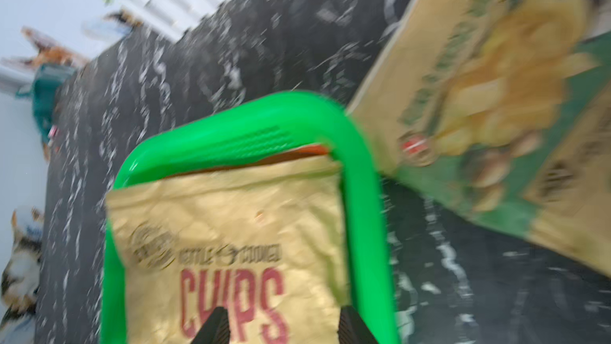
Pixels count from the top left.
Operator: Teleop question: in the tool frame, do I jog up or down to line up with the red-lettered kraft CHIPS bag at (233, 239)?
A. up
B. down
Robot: B
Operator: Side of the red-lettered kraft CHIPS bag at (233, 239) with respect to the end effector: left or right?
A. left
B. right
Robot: A
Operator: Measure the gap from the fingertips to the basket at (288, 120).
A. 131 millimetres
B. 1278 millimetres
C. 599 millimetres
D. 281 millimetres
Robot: A
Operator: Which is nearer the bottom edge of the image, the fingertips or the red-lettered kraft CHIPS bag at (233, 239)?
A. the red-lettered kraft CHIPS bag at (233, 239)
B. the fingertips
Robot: B
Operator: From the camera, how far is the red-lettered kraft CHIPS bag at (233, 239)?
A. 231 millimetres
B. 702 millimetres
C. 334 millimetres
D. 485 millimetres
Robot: A
